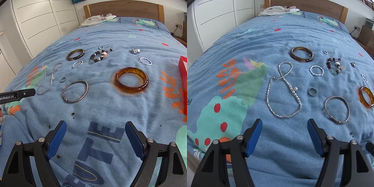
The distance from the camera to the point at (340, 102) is 173 millimeters.
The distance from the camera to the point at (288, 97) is 182 millimeters.
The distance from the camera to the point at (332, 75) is 214 millimeters.
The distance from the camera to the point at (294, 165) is 109 millimeters.
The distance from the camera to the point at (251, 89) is 193 millimeters.
